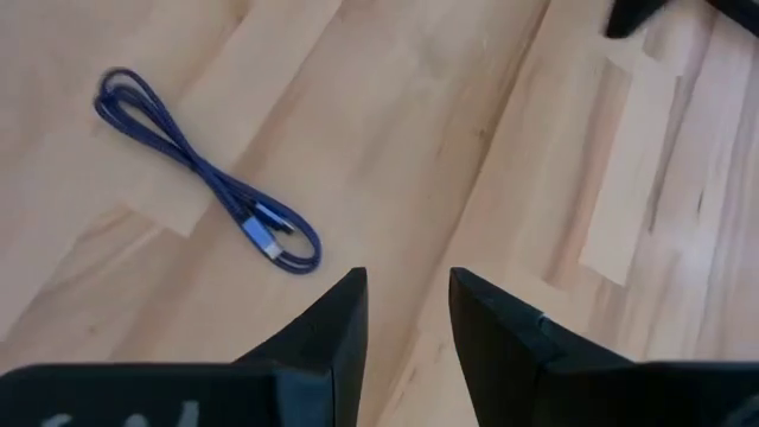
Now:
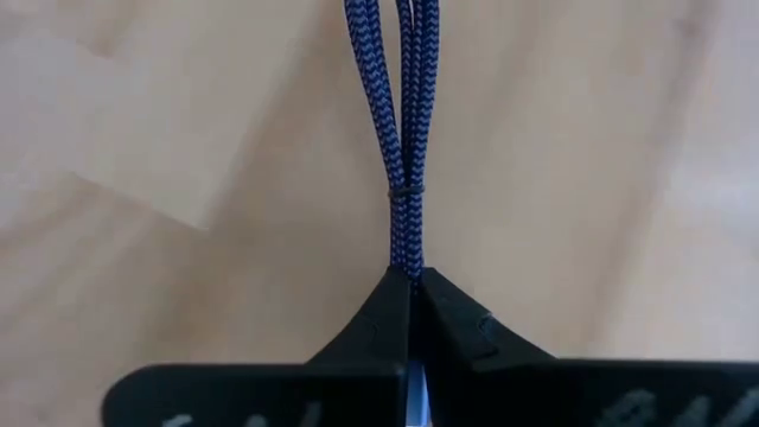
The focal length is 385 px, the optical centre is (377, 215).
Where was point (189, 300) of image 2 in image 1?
[185, 274]
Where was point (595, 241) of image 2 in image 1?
[419, 256]
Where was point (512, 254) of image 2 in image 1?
[368, 260]
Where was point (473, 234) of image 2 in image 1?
[345, 248]
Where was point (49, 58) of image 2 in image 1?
[126, 149]
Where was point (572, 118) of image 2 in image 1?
[407, 186]
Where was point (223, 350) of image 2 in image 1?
[201, 302]
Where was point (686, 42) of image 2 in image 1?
[479, 147]
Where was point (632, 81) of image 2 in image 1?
[445, 167]
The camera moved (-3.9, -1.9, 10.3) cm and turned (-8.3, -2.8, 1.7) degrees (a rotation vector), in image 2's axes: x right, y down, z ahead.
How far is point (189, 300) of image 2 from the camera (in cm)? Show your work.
Match in image 1: (185, 274)
Lens distortion: small
Without the rotation = (185, 274) rotated by (8.3, 2.8, -1.7) degrees = (211, 222)
Parallax in y = 222 - 300 = -78 px
Pixels from centre = 222 - 215 = 7 px
Depth = (focal length * move down - pixels from centre * move ahead) / parallax = (385 * (-1.9) - 7 * 10.3) / (-78) = (-731.5 - 72.1) / (-78) = -803.6 / (-78) = 10.3 cm
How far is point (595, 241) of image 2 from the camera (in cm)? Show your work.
Match in image 1: (419, 256)
Lens distortion: small
Without the rotation = (419, 256) rotated by (8.3, 2.8, -1.7) degrees = (438, 199)
Parallax in x = 438 - 595 = -157 px
Pixels from centre = 438 - 377 = 61 px
Depth = (focal length * move right - pixels from centre * move ahead) / parallax = (385 * (-3.9) - 61 * 10.3) / (-157) = (-1501.5 - 628.3) / (-157) = -2129.8 / (-157) = 13.6 cm
